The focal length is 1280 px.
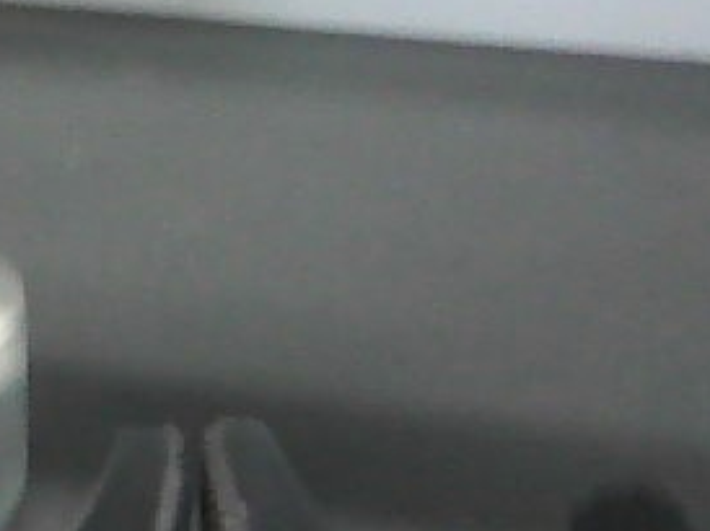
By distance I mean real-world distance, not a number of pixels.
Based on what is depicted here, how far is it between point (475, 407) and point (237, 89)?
37.4 centimetres

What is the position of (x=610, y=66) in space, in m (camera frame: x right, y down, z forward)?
(0.182, -0.145, 0.951)

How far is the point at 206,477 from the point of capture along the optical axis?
10.4 cm

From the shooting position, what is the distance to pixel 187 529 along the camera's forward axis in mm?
99

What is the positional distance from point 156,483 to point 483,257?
1.799 ft

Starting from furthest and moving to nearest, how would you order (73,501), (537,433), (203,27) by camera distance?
(203,27) > (537,433) > (73,501)

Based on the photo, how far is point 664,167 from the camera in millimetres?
779

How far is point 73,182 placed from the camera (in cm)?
67.0

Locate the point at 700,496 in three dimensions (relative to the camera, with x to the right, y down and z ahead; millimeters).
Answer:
(121, 82, 485)

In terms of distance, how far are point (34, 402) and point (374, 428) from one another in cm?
13.1

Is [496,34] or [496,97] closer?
[496,97]

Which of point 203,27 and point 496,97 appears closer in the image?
point 496,97

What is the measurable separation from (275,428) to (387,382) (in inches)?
2.39

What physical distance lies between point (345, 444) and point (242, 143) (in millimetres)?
302

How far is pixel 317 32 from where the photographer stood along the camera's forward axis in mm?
965

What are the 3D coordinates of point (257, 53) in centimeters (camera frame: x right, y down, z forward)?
(-6.9, -15.2, 90.5)

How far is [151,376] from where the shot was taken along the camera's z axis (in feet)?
1.679

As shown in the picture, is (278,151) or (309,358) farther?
(278,151)

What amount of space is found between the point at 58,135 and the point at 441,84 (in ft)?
0.918

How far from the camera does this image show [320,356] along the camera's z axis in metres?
0.542

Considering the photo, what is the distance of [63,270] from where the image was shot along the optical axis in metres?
0.582

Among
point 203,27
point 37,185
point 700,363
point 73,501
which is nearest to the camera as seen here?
point 73,501

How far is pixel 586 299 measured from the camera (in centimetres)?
61.7
